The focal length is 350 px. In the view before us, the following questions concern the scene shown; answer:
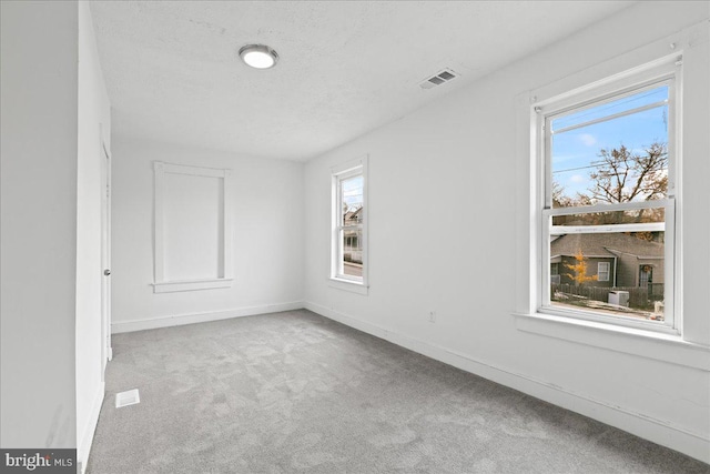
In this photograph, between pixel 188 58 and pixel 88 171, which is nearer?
pixel 88 171

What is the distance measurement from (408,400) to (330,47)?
271cm

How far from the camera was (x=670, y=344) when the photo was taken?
197 cm

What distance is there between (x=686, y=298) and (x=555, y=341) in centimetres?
82

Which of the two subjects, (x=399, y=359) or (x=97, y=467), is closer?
(x=97, y=467)

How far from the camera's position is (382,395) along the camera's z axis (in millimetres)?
2693

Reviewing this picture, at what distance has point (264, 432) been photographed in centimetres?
221

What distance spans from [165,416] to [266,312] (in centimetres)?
331

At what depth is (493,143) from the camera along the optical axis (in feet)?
9.71

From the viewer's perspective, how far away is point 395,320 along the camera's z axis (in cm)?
406

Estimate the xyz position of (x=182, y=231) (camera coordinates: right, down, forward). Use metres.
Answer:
(-2.54, -0.08, 5.09)

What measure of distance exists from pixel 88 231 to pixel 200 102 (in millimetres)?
1994

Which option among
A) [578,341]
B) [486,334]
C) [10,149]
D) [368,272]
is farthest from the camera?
[368,272]

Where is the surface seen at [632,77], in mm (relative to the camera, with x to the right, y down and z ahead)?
(1774, -1020, 2205)

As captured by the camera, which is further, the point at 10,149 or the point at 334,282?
the point at 334,282

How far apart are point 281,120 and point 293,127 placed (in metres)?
0.25

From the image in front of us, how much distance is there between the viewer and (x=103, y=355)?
303 cm

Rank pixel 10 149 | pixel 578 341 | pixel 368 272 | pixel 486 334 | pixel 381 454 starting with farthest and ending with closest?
pixel 368 272 > pixel 486 334 > pixel 578 341 > pixel 381 454 > pixel 10 149

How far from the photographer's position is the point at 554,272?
269 centimetres

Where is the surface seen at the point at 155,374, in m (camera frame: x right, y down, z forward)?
(-1.82, 1.26, 3.16)

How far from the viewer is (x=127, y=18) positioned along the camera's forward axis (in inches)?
86.8

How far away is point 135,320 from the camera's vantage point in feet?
15.4

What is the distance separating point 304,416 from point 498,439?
126 cm
